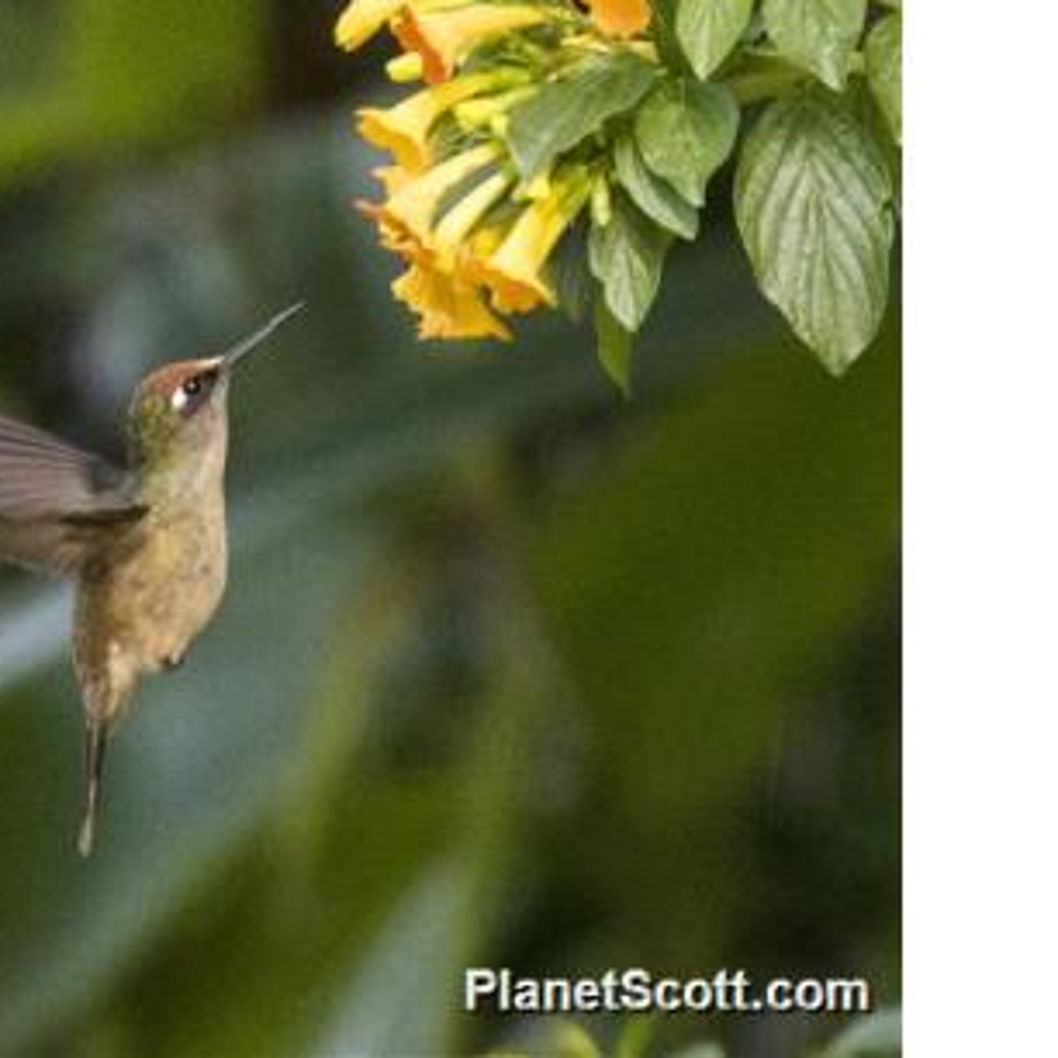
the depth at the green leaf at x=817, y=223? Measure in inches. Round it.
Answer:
About 27 in from the camera.
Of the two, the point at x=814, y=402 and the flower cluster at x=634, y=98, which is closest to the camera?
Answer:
That would be the flower cluster at x=634, y=98.
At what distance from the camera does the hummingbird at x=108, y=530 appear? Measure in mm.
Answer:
Roughly 793 mm from the viewpoint.
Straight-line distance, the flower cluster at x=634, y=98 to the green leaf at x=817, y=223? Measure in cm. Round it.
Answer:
My estimate is 3 cm.
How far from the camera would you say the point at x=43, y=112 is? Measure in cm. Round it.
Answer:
Its depth is about 92 cm.
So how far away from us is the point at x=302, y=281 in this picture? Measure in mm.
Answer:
The camera is 884 mm from the point at x=302, y=281.
